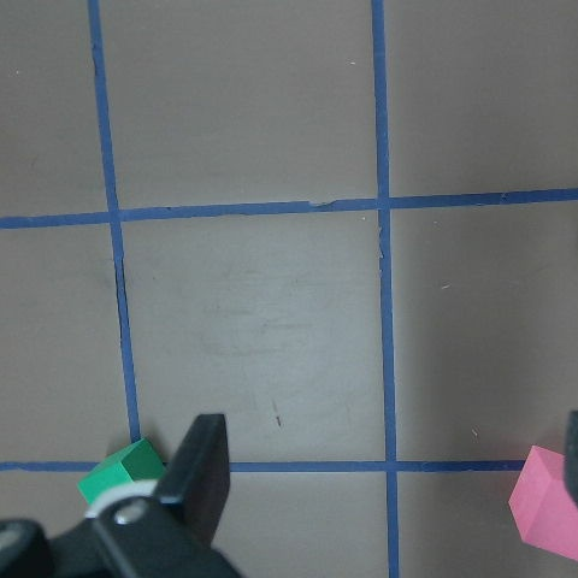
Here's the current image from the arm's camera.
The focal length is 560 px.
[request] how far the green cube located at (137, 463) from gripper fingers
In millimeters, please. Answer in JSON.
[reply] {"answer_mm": 420}
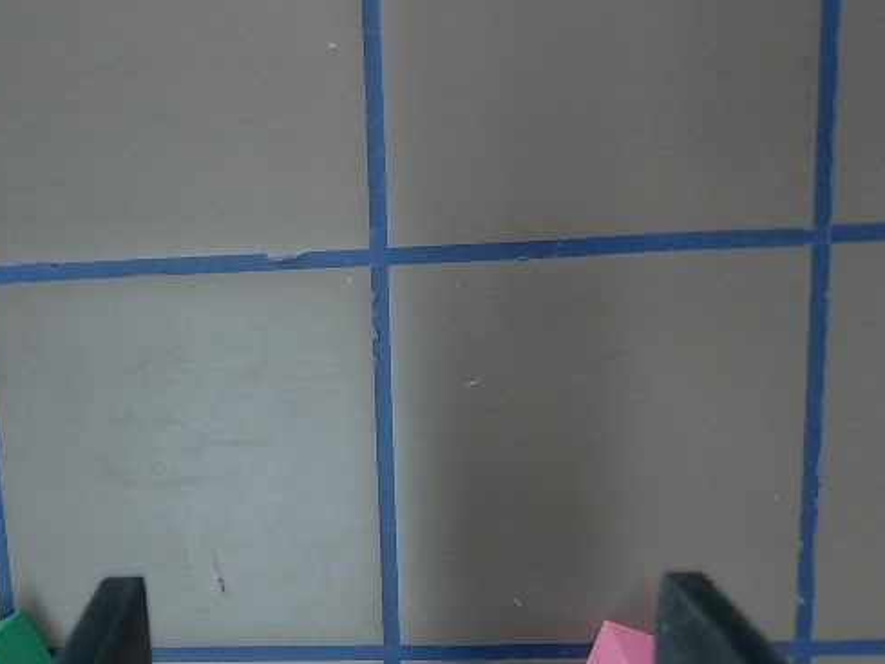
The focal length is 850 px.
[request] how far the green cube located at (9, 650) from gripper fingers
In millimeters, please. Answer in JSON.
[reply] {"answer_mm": 418}
